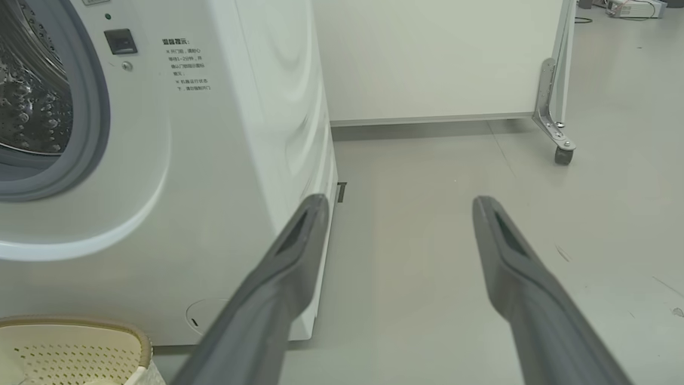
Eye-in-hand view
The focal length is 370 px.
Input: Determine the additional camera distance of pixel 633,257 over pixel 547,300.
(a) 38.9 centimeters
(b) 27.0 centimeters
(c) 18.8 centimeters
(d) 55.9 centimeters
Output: d
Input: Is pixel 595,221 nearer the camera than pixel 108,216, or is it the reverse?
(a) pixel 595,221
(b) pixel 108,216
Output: b
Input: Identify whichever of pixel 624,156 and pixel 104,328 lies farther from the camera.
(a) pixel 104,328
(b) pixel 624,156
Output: b
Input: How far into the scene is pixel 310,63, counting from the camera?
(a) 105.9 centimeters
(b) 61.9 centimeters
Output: b
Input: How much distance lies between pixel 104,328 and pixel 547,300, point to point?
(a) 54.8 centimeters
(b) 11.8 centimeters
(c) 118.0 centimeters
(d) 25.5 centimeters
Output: a
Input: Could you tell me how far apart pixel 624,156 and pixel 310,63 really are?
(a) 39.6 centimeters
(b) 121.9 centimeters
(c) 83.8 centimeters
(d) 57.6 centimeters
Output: c
